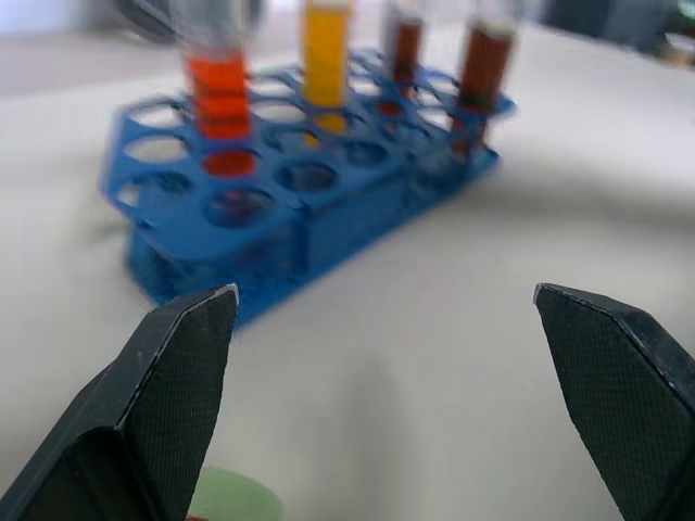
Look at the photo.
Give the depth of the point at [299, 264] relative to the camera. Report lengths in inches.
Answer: 7.6 in
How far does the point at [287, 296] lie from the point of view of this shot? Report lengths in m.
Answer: 0.193 m
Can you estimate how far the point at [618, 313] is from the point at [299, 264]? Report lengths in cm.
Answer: 13.7 cm
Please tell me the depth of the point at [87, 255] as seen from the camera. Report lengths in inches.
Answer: 8.0 in
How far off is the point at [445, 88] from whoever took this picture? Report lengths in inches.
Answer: 11.7 in
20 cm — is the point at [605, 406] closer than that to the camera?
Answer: yes
